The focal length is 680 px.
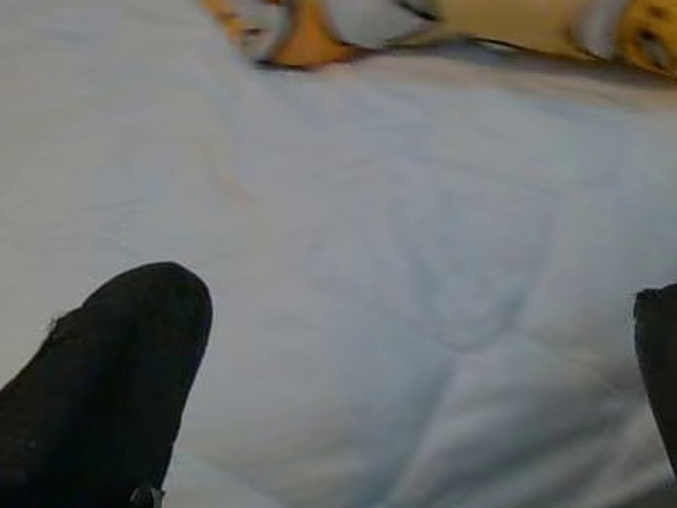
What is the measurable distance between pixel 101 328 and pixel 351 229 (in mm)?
309

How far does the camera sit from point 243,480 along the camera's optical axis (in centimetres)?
31.9

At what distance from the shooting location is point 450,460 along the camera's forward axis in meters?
0.342

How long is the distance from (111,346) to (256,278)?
0.295 m

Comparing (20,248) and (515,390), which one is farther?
(20,248)

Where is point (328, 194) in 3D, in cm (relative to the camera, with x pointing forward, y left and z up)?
(40.4, 0.6, 3.4)

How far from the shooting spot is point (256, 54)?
1.663 ft

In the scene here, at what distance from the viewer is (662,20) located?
0.400 meters

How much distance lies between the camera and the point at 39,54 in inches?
22.32

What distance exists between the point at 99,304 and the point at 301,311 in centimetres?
27.1

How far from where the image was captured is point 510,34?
43.9 centimetres

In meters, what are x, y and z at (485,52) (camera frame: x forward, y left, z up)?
(0.472, -0.103, 0.140)

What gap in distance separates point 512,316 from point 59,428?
31.4 centimetres

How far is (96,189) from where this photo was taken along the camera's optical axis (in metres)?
0.433

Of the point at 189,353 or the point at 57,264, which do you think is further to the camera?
the point at 57,264

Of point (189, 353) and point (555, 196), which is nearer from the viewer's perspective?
point (189, 353)

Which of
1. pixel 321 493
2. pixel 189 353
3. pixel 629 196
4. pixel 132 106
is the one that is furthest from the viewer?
pixel 132 106

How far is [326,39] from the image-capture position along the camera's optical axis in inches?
19.14

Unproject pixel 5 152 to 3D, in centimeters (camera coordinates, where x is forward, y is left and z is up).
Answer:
(47.2, 22.7, 6.9)

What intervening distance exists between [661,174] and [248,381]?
0.258 meters

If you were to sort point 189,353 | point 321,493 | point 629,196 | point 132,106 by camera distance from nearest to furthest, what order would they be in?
point 189,353 < point 321,493 < point 629,196 < point 132,106

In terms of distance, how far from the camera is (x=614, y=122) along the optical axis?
1.348 feet

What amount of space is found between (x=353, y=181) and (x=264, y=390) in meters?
0.141
